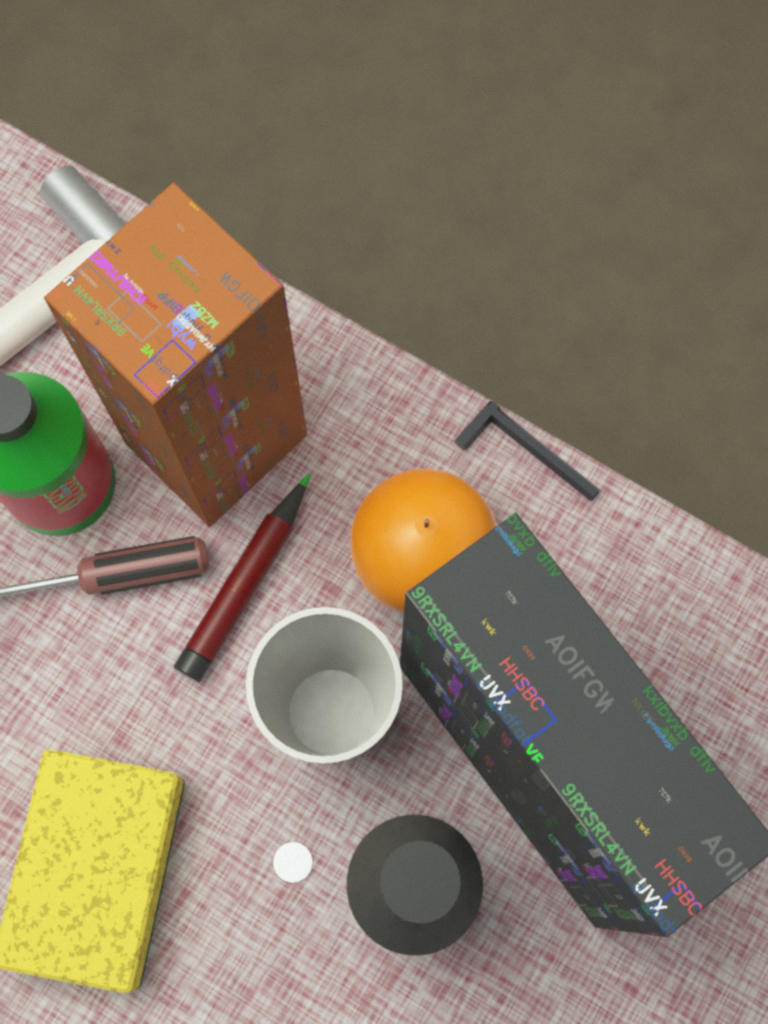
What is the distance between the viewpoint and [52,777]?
0.75m

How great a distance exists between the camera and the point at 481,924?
2.505 ft

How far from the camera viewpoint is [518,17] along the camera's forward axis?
170.3 cm

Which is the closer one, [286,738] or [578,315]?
[286,738]

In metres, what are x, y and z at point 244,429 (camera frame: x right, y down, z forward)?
(-0.071, -0.042, 0.734)

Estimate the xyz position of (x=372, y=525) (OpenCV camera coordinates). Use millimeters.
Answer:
(-6, 7, 753)

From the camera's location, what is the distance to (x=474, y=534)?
0.75 meters

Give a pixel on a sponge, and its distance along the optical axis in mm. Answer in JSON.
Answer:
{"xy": [90, 871], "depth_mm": 738}

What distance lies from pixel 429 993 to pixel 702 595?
261mm

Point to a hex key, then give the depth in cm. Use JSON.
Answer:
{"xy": [528, 444], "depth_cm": 82.3}

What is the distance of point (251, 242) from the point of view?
1628 mm

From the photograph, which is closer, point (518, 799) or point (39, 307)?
point (518, 799)

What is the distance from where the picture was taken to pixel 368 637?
706mm

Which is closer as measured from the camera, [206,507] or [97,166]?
[206,507]

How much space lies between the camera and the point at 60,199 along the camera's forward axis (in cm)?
84.4

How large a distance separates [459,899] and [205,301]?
0.902ft

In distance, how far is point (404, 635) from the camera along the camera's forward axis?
0.69 m

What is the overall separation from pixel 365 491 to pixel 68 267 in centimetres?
21.3

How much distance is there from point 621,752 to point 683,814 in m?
0.03
